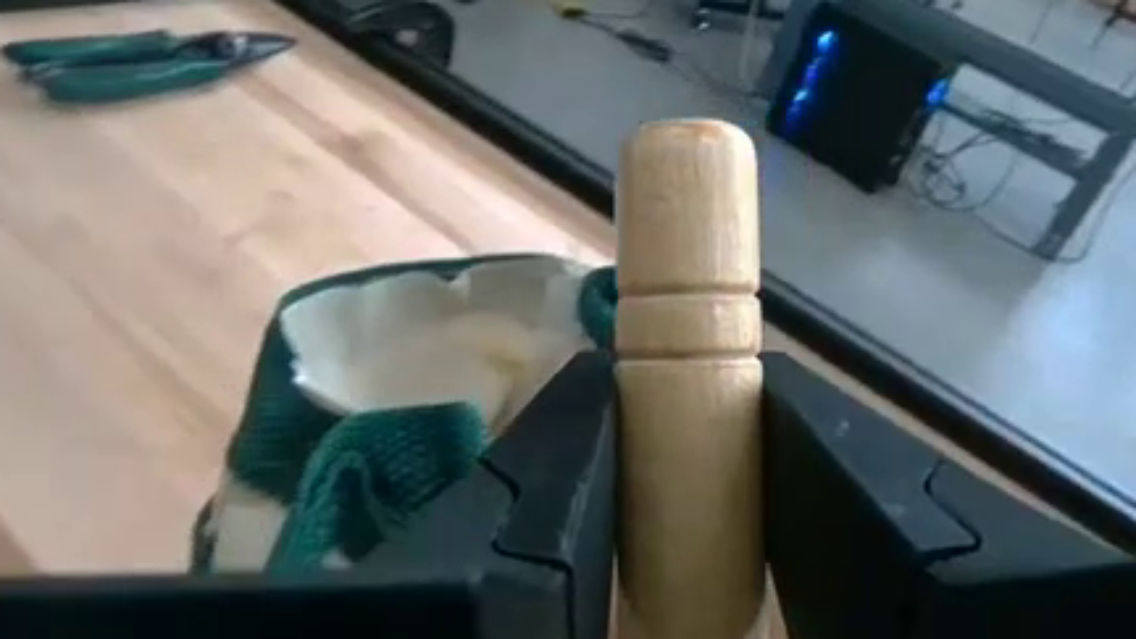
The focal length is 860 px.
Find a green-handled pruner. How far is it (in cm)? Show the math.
Pixel: (119, 67)
Edges: (21, 74), (270, 57)
Span in pixels = sqrt((270 - 21)**2 + (74 - 57)**2) = 250 px
Physical span ~ 13.8 cm
Depth = focal length * physical span / span in pixels = 860 * 13.8 / 250 = 47.5 cm
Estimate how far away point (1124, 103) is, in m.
2.817
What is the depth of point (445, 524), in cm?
6.3
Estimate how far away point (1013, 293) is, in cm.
267.1
